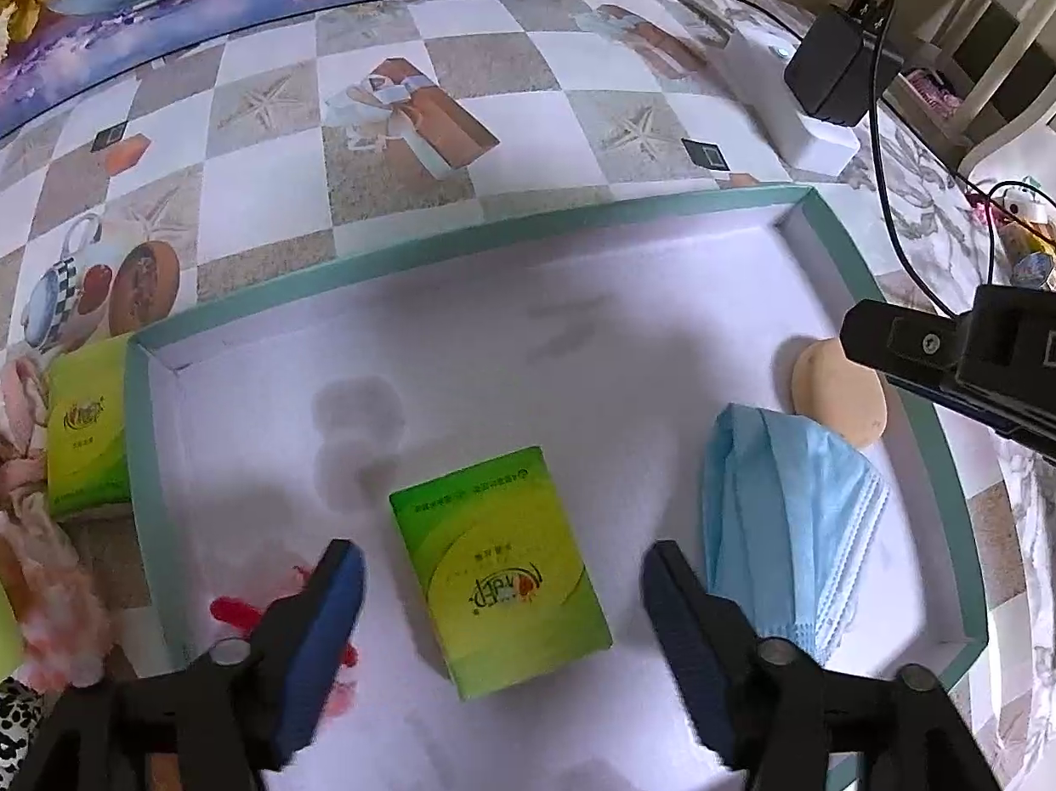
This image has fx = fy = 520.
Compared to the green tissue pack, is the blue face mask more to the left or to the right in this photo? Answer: Right
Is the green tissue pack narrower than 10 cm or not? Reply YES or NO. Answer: YES
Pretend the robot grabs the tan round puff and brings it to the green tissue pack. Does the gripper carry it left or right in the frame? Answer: Left
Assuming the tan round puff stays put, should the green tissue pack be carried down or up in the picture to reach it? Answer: Up
